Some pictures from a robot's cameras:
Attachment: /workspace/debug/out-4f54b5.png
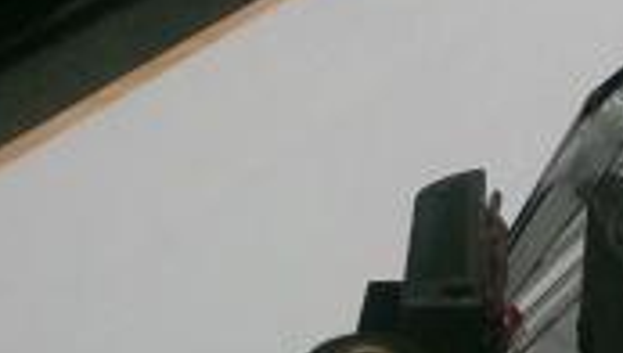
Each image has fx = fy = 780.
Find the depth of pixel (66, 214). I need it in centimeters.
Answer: It's about 33.9 centimeters away.
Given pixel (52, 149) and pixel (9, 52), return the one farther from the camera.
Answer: Pixel (9, 52), it's more distant.
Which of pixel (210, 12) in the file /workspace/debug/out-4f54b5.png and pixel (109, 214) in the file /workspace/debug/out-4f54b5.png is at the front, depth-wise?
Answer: Pixel (109, 214) in the file /workspace/debug/out-4f54b5.png, by the look of it.
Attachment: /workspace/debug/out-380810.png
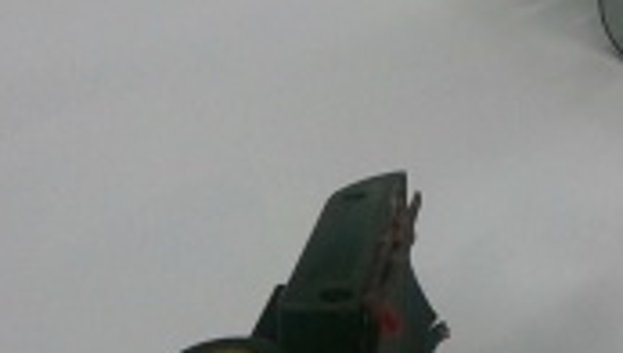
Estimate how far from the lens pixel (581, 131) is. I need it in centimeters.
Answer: Approximately 18.7 centimeters.
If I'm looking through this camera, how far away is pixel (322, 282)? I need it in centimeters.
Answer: It's about 8.1 centimeters away.
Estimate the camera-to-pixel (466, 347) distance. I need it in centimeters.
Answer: Approximately 14.9 centimeters.
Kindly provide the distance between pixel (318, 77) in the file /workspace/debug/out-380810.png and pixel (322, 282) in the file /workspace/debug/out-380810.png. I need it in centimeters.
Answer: They're about 13.6 centimeters apart.
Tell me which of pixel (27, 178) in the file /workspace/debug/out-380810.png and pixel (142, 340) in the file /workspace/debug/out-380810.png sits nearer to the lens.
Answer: Pixel (142, 340) in the file /workspace/debug/out-380810.png is closer.
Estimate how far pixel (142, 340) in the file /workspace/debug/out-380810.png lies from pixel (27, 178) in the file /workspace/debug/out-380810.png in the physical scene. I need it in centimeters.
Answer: Roughly 5.8 centimeters in a straight line.
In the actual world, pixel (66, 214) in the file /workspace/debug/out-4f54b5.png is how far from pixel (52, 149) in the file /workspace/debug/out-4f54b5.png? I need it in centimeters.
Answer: Estimated: 4.7 centimeters.
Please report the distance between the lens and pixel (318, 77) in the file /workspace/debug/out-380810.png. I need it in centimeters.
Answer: Looks like 21.3 centimeters.
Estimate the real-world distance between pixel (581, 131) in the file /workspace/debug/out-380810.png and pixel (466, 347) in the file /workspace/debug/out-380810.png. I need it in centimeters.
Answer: Close to 7.0 centimeters.
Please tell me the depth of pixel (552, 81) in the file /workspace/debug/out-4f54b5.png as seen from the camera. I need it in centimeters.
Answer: The camera is 32.1 centimeters from pixel (552, 81) in the file /workspace/debug/out-4f54b5.png.
